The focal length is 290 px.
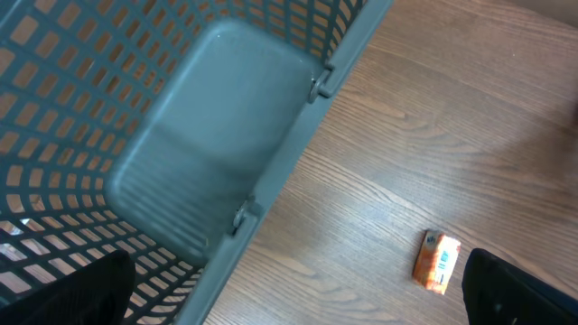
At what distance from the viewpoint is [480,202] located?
1.433ft

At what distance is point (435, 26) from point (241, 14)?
319 mm

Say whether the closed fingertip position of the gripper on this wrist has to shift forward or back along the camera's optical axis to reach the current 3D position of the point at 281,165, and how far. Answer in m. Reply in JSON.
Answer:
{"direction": "forward", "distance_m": 0.097}

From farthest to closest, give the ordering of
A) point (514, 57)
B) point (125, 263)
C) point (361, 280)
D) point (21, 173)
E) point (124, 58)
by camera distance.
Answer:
1. point (514, 57)
2. point (361, 280)
3. point (124, 58)
4. point (21, 173)
5. point (125, 263)

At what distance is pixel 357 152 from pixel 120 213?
1.248 feet

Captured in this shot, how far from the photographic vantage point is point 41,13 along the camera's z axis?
267mm

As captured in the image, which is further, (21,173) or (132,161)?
(132,161)

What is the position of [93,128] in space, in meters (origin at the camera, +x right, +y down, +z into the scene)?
(-0.265, -0.047, 0.391)

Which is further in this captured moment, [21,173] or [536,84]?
[536,84]

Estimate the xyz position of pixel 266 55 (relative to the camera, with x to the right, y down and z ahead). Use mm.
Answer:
(-39, -175, 474)

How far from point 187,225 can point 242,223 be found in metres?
0.297

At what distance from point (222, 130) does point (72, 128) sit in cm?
19.3

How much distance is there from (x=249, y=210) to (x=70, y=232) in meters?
0.292

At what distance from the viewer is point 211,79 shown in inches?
18.70

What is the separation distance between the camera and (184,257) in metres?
0.432

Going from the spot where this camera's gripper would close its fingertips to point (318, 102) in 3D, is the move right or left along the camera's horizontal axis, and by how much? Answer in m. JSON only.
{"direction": "right", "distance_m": 0.019}

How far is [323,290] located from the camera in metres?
0.434

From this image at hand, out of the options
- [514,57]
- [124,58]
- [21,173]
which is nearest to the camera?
[21,173]

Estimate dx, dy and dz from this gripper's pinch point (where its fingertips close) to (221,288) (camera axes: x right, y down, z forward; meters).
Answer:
(-0.042, 0.043, 0.085)

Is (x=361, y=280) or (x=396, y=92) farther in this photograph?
(x=396, y=92)

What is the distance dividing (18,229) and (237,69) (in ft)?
1.130

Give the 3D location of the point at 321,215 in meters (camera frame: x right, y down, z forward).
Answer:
(0.046, 0.079, 0.450)

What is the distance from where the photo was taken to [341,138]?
0.465 m

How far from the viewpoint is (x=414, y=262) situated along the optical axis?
1.411 ft

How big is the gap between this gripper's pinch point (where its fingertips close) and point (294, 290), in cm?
37.5

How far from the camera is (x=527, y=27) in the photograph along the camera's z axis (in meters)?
0.471

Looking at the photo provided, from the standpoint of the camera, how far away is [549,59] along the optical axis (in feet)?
1.512
